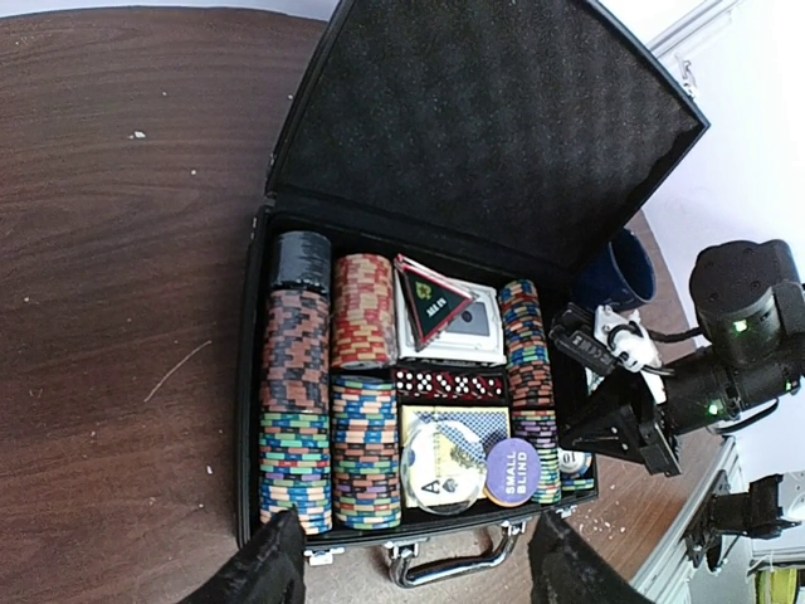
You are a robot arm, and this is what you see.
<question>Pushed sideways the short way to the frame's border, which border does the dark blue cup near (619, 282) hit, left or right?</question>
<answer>right</answer>
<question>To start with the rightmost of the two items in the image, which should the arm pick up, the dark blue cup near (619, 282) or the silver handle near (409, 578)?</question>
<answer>the dark blue cup</answer>
